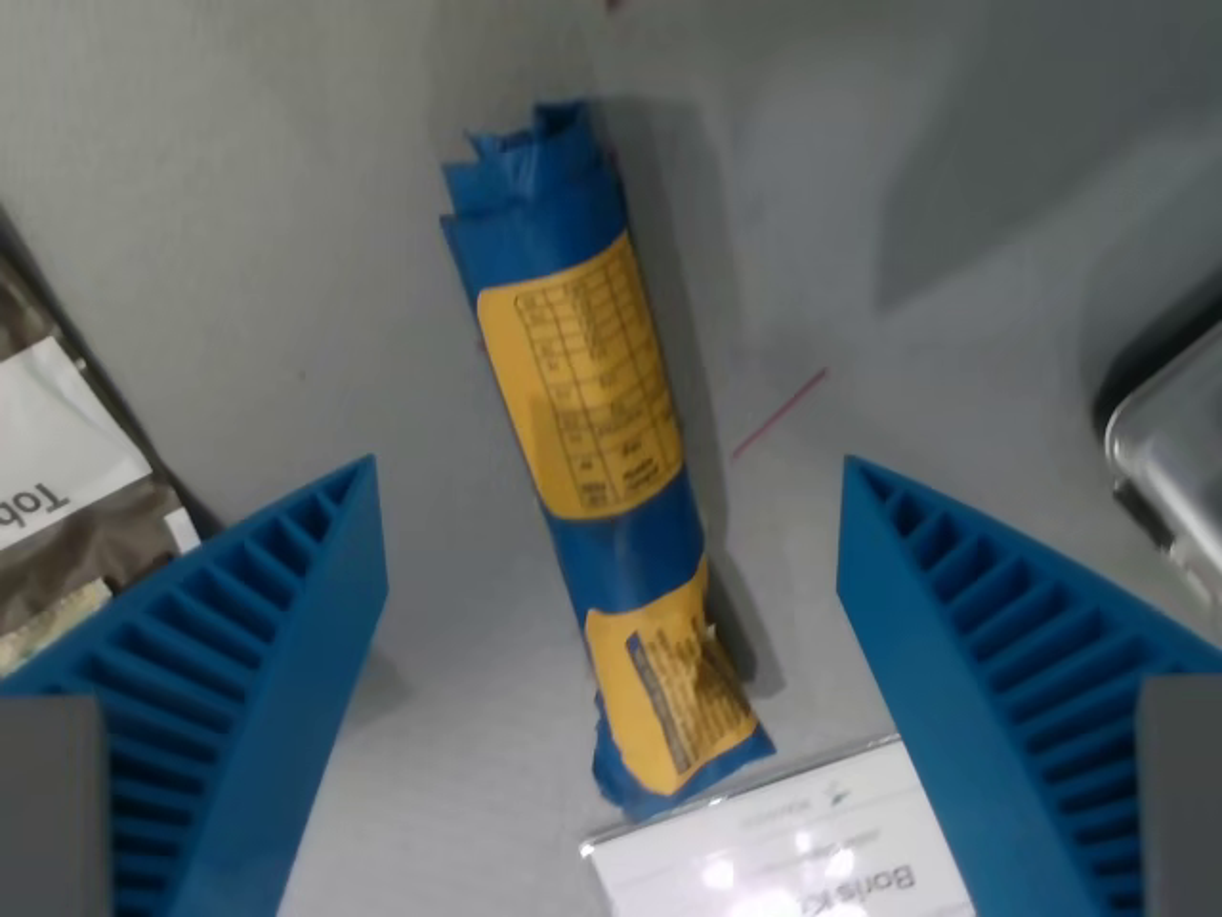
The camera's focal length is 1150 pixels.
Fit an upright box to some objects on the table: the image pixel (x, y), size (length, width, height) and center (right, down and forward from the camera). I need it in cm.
- blue rolled package: [537, 232]; [14.9, 3.6, 3.3]; [0.0, 0.5, 24.2] cm

